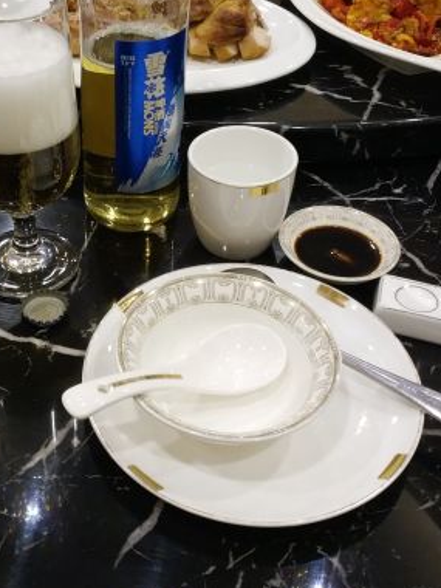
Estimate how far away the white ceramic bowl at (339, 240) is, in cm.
69.8
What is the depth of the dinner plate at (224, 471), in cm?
59.7
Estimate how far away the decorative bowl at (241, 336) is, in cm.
55.1
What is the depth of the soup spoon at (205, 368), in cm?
55.4
